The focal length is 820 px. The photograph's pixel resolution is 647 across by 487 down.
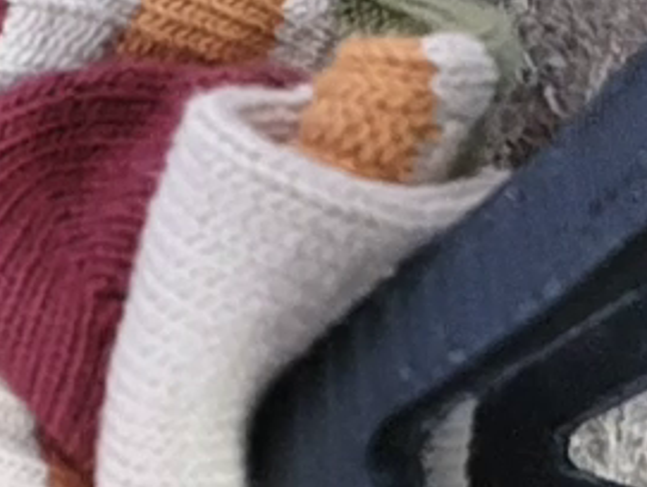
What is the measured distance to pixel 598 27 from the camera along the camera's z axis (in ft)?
0.36

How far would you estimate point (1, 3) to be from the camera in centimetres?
7.0

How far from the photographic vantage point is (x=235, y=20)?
0.253 ft

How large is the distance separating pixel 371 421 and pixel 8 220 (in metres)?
0.03

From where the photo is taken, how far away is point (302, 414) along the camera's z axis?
2.46 inches

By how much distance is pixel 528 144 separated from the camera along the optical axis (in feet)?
0.34

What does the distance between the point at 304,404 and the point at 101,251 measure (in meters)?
0.02

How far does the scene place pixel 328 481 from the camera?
59mm

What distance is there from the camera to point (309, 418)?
0.06 metres

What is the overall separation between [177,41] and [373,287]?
32 millimetres

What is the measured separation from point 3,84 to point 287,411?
0.128 feet

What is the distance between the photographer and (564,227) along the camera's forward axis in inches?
1.86

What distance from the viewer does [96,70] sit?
0.228 ft

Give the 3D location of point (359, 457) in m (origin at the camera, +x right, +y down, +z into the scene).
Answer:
(0.003, 0.015, 0.058)

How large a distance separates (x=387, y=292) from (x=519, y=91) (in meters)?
0.06

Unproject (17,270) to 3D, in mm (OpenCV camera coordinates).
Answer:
(-25, 2, 65)

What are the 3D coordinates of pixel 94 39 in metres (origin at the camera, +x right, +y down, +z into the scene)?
(-0.021, -0.019, 0.073)
